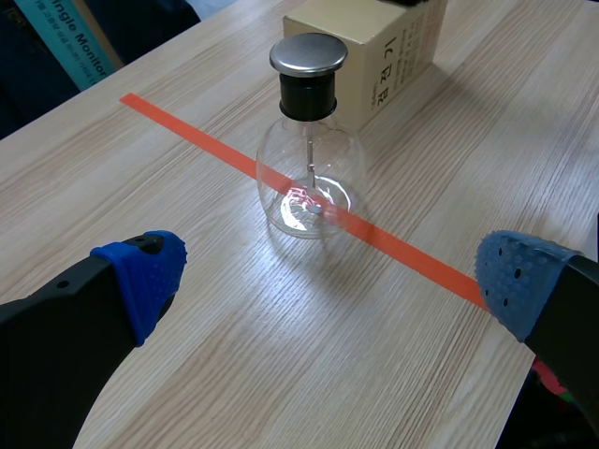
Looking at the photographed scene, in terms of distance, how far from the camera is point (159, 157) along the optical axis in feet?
1.33

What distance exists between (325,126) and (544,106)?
297 mm

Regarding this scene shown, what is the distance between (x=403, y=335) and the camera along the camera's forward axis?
0.905ft

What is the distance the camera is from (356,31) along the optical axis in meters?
0.33

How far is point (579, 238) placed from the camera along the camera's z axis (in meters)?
0.31

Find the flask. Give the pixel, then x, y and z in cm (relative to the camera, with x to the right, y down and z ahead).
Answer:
(309,179), at (0.5, -4.0, 28.0)

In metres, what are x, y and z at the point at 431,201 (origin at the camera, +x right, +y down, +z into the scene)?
(0.121, -0.029, 0.344)

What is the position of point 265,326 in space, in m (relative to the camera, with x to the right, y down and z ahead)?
(-0.029, 0.074, 0.288)

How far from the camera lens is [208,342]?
284 mm

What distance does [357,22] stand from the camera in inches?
13.32

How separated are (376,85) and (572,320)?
349mm

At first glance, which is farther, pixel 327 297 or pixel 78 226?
pixel 78 226

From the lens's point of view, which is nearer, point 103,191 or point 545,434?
point 545,434

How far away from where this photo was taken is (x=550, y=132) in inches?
15.00

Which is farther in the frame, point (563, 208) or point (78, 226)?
point (78, 226)

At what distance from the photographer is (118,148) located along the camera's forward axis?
42.1cm

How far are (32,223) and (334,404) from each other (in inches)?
13.44

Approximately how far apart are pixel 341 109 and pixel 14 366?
1.248 ft
